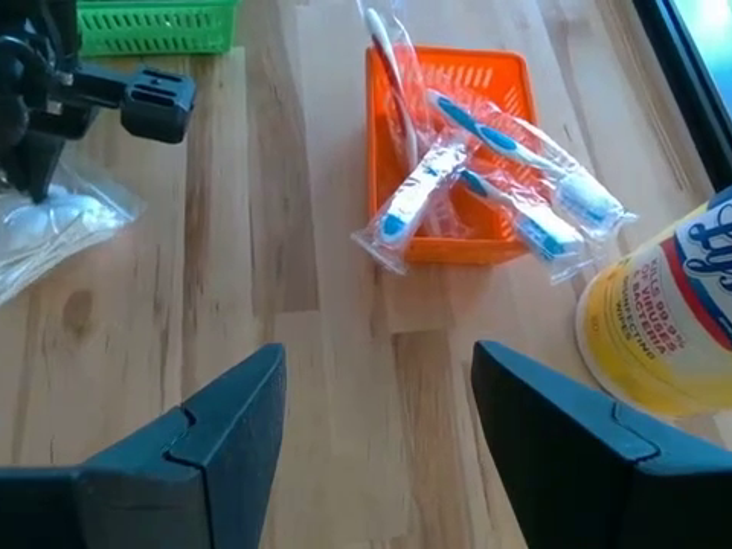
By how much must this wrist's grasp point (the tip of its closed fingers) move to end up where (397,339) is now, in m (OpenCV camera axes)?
(0.015, 0.023, 0.210)

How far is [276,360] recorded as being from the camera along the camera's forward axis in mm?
92

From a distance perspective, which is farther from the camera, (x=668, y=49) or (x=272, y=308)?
(x=668, y=49)

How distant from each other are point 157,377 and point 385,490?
0.150 metres

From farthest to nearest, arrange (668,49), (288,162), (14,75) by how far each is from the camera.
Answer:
(668,49) > (288,162) > (14,75)

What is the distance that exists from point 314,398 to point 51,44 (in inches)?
9.14

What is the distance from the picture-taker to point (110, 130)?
0.349 m

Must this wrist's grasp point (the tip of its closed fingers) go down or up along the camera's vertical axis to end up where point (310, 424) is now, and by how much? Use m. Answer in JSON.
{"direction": "down", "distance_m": 0.071}

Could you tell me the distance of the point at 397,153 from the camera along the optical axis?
0.343 metres

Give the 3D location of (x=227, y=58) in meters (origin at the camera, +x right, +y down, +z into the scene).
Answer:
(-0.111, -0.173, 0.388)

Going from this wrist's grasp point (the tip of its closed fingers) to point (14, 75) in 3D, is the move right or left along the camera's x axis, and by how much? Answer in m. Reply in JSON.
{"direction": "left", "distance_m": 0.155}

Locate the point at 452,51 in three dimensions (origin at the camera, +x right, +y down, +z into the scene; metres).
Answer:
(0.059, -0.155, 0.343)

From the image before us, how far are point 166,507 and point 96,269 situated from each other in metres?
0.306

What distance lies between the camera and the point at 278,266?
328 millimetres

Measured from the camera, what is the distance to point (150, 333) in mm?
299

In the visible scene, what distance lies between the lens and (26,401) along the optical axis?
27.4cm

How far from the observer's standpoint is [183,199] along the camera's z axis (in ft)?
1.104

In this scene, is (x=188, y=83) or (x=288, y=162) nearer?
(x=188, y=83)

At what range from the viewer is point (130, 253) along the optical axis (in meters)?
0.317

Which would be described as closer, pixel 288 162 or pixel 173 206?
pixel 173 206

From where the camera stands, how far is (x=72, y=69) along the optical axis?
25.0cm

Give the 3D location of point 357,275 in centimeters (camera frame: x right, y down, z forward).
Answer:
(-0.6, 0.0, 33.2)

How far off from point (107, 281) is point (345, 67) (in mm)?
247

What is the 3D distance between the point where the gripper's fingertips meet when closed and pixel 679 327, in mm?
201

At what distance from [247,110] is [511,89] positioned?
7.65 inches

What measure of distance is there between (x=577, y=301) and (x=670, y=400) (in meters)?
0.085

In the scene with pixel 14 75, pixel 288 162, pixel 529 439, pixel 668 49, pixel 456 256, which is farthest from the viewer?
pixel 668 49
